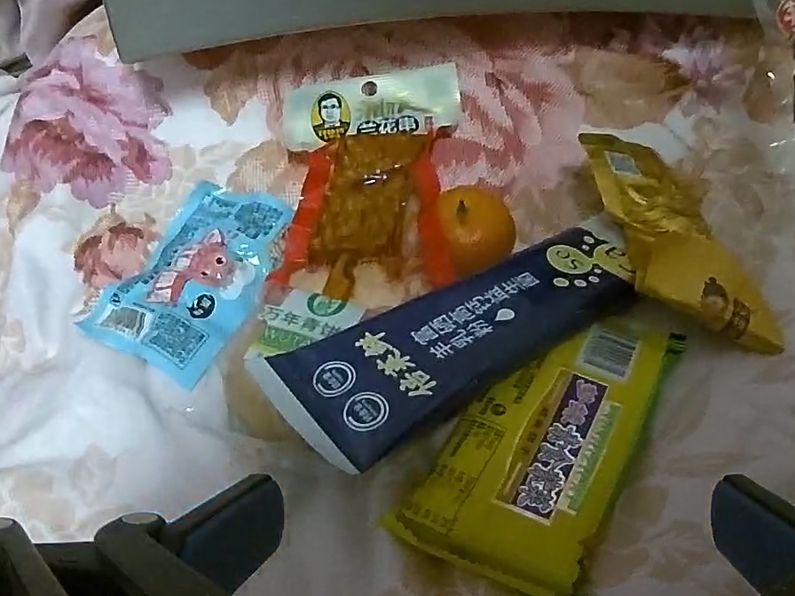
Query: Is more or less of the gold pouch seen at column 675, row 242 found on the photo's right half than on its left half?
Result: more
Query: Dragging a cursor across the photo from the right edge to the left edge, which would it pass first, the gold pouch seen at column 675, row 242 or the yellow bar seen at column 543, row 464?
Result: the gold pouch
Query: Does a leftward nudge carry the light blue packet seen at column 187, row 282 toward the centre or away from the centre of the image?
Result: away from the centre
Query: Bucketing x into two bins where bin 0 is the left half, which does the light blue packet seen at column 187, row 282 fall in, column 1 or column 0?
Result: column 0
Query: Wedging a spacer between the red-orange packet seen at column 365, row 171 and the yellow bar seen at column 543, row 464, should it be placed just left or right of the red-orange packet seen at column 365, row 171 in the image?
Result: right
